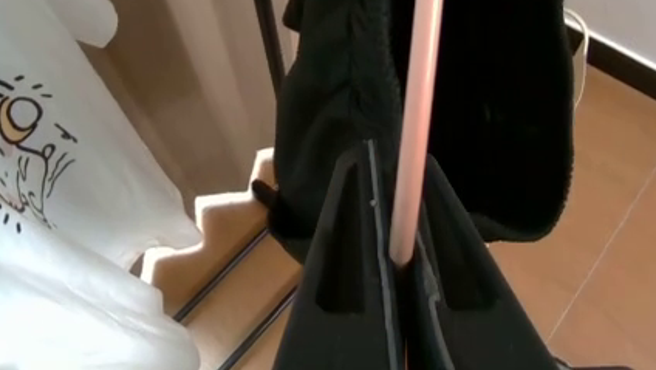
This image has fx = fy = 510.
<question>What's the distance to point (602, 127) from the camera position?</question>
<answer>139.0 cm</answer>
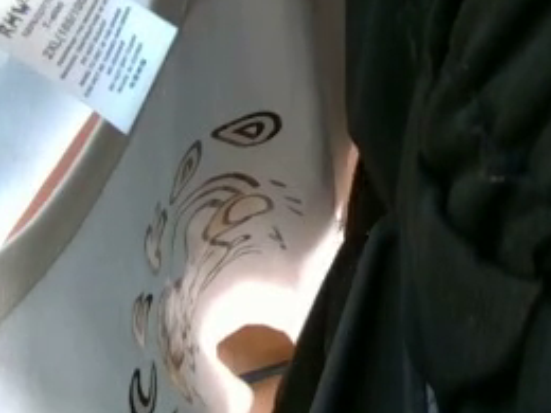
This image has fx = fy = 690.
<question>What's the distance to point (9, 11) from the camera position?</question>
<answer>16.3 cm</answer>
